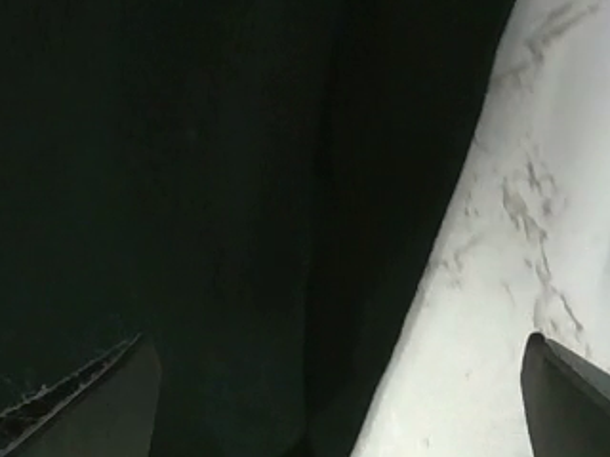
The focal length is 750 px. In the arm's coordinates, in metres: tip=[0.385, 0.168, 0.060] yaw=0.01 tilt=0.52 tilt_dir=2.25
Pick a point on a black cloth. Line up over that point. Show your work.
Black cloth: pixel (111, 69)
Going straight down, the gripper lands at: (400, 259)
Error right in the image ~ -0.074 m
Error up in the image ~ 0.044 m
Image right, in the arm's axes = (cos(yaw), sin(yaw)) = (cos(0.01), sin(0.01)) = (1.000, 0.010)
Image up, in the arm's axes = (-sin(yaw), cos(yaw)) = (-0.010, 1.000)
Move = error right * image right + error up * image up = -0.074 * (1.000, 0.010) + 0.044 * (-0.010, 1.000) = (-0.074, 0.043) m
New position = tip + move = (0.385, 0.168) + (-0.074, 0.043) = (0.311, 0.211) m
Distance to move = sqrt((-0.074)**2 + 0.043**2) = 0.086 m
Lined up already (within 0.02 m)? 0.086 >= 0.02, so no
